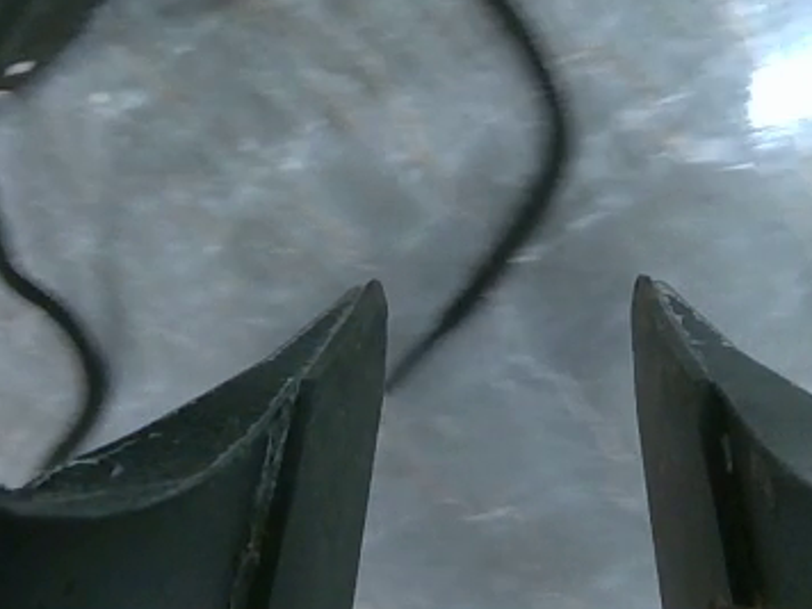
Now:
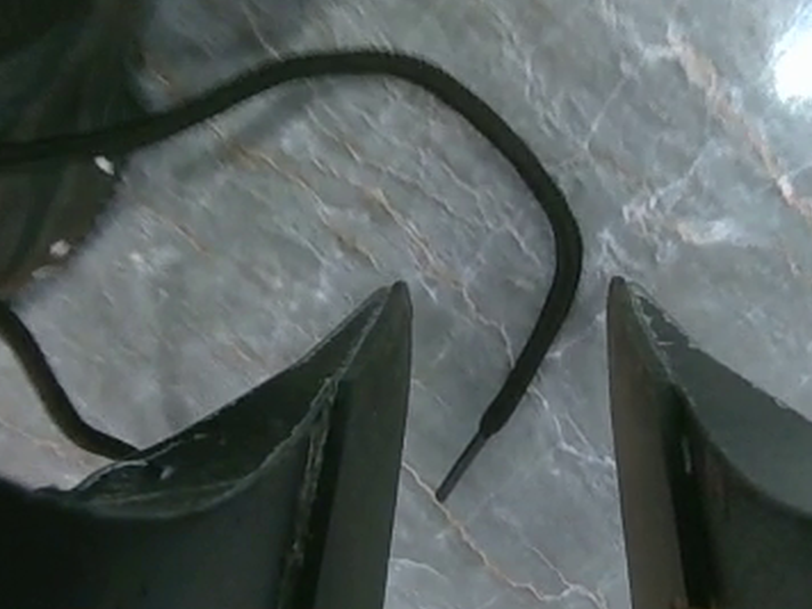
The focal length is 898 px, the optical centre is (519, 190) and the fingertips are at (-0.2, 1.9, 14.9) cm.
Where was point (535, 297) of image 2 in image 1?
[517, 195]
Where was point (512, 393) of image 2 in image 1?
[472, 295]
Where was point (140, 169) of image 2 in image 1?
out of view
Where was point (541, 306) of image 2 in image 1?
[520, 205]
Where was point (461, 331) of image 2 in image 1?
[435, 221]
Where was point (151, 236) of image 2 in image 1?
[120, 76]
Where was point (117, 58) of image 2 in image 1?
out of view
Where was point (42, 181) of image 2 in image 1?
out of view
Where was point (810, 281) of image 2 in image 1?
[792, 214]
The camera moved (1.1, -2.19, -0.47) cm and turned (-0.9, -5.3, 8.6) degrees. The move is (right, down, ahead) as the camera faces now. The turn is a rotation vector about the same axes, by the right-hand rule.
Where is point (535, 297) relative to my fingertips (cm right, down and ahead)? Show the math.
In image 1: (517, 195)
Lens distortion: small
Corrected for the turn = (517, 195) rotated by (0.9, 5.3, -8.6) degrees = (600, 175)
Disparity in y = 175 − 297 = -122 px
Pixels from centre = 175 − 190 = -15 px
Depth = (focal length × move down − pixels from centre × move ahead) ÷ disparity = (898 × (-2.19) − (-15) × (-0.47)) ÷ (-122) = (-1966.62 − 7.05) ÷ (-122) = -1973.67 ÷ (-122) = 16.2 cm
Right of the camera = (x − centre x) × depth ÷ focal length = (535 − 519) × 16.2 ÷ 898 = 0.3 cm
Down from the camera = (y − centre y) × depth ÷ focal length = (297 − 190) × 16.2 ÷ 898 = 1.9 cm
From the fingertips = (right, down, depth) − fingertips = (0.3, 1.9, 16.2) − (-0.2, 1.9, 14.9) = (0.5, 0.0, 1.3) cm
Between the fingers? maybe
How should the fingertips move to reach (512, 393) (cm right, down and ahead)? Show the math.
In image 1: (472, 295)
Lens distortion: small
Corrected for the turn = (472, 295) rotated by (0.9, 5.3, -8.6) degrees = (570, 280)
Disparity in y = 280 − 393 = -113 px
Pixels from centre = 280 − 190 = 90 px
Depth = (focal length × move down − pixels from centre × move ahead) ÷ disparity = (898 × (-2.19) − 90 × (-0.47)) ÷ (-113) = (-1966.62 − (-42.3)) ÷ (-113) = -1924.32 ÷ (-113) = 17.0 cm
Right of the camera = (x − centre x) × depth ÷ focal length = (512 − 519) × 17.0 ÷ 898 = -0.1 cm
Down from the camera = (y − centre y) × depth ÷ focal length = (393 − 190) × 17.0 ÷ 898 = 3.8 cm
From the fingertips = (right, down, depth) − fingertips = (-0.1, 3.8, 17.0) − (-0.2, 1.9, 14.9) = (0.1, 1.9, 2.1) cm
Between the fingers? no
